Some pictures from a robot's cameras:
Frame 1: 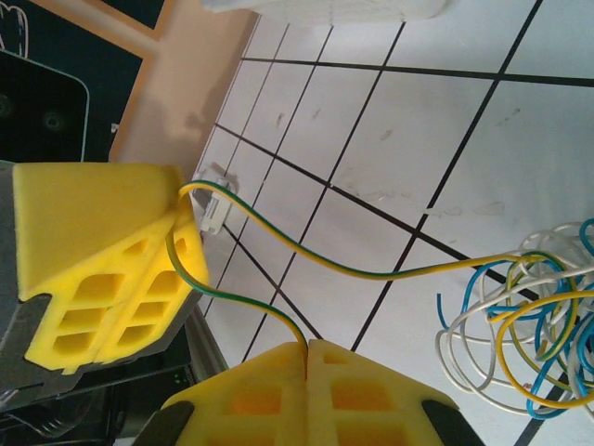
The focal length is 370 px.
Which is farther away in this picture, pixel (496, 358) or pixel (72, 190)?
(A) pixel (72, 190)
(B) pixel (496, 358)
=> B
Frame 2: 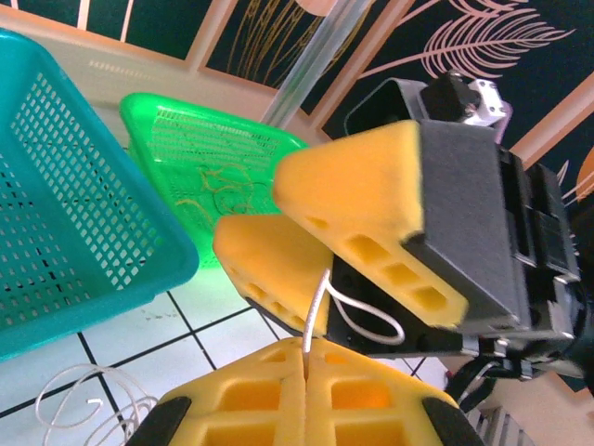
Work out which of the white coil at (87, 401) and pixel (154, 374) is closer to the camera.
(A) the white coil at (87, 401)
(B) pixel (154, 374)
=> A
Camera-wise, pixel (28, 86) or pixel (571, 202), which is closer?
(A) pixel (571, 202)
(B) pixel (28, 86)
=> B
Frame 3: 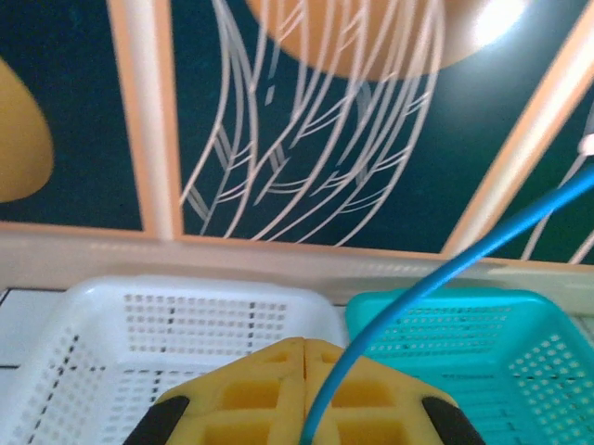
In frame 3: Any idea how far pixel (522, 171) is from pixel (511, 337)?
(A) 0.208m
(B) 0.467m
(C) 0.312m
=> A
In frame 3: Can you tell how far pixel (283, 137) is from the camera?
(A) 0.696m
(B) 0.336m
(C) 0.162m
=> B
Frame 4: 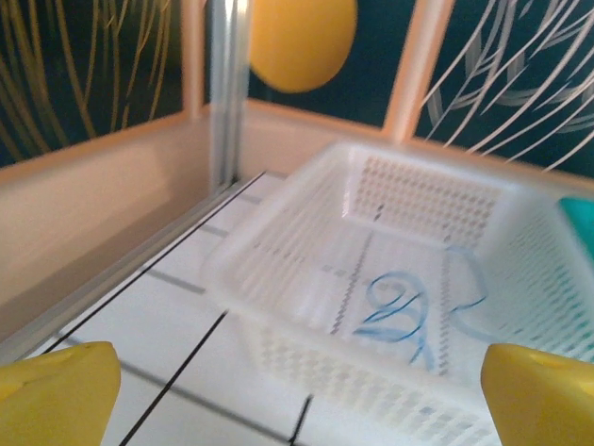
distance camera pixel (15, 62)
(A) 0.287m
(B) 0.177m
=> A
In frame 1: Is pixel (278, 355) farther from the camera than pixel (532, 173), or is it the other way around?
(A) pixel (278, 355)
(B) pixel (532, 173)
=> B
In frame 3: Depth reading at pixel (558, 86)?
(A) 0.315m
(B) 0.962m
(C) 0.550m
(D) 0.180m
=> A
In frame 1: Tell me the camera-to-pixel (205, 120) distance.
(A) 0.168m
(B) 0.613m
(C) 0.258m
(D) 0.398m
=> B
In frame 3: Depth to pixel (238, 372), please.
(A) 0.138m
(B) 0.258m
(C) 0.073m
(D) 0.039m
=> C
